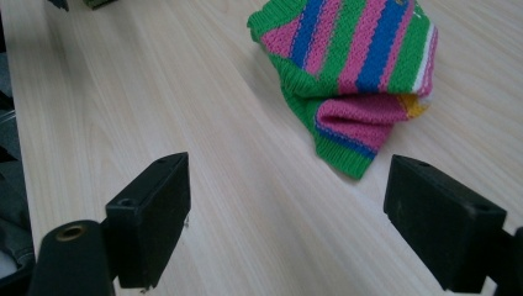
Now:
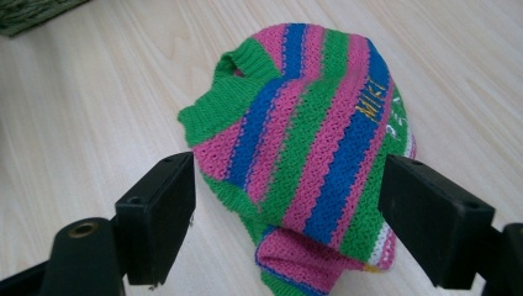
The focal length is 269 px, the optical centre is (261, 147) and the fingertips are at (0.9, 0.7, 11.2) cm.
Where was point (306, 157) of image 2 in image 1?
[352, 36]
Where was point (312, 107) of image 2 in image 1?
[354, 0]
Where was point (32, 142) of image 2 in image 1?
[112, 75]
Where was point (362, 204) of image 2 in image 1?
[401, 54]
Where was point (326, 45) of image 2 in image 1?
out of view
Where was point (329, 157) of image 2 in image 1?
[371, 32]
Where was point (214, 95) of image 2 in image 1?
[275, 2]
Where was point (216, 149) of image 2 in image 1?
[281, 36]
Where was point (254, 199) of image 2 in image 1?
[312, 73]
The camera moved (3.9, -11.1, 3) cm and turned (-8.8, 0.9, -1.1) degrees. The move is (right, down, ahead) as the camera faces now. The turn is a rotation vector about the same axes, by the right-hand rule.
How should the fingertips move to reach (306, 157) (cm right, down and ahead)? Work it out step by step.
Same point in image 1: (352, 36)
Lens distortion: small
With the camera's turn undone = (352, 36) rotated by (8.8, -0.9, 1.1) degrees = (357, -13)
Disparity in y = -13 − 157 = -170 px
Pixels from centre = -13 − 147 = -160 px
Depth = (focal length × move down − pixels from centre × move ahead) / disparity = (269 × (-11.1) − (-160) × 3) / (-170) = (-2985.9 − (-480)) / (-170) = -2505.9 / (-170) = 14.7 cm
Right of the camera = (x − centre x) × depth / focal length = (306 − 261) × 14.7 / 269 = 2.5 cm
Down from the camera = (y − centre y) × depth / focal length = (157 − 147) × 14.7 / 269 = 0.5 cm
Offset = (right, down, depth) − fingertips = (2.5, 0.5, 14.7) − (0.9, 0.7, 11.2) = (1.6, -0.2, 3.5) cm
Between the fingers? no
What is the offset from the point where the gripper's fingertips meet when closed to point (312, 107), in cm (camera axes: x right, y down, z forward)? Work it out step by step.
Same point in image 1: (354, 0)
Lens distortion: small
With the camera's turn undone = (354, 0) rotated by (8.8, -0.9, 1.1) degrees = (362, -56)
Disparity in y = -56 − 107 = -163 px
Pixels from centre = -56 − 147 = -203 px
Depth = (focal length × move down − pixels from centre × move ahead) / disparity = (269 × (-11.1) − (-203) × 3) / (-163) = (-2985.9 − (-609)) / (-163) = -2376.9 / (-163) = 14.6 cm
Right of the camera = (x − centre x) × depth / focal length = (312 − 261) × 14.6 / 269 = 2.8 cm
Down from the camera = (y − centre y) × depth / focal length = (107 − 147) × 14.6 / 269 = -2.2 cm
Offset = (right, down, depth) − fingertips = (2.8, -2.2, 14.6) − (0.9, 0.7, 11.2) = (1.9, -2.9, 3.4) cm
Between the fingers? no
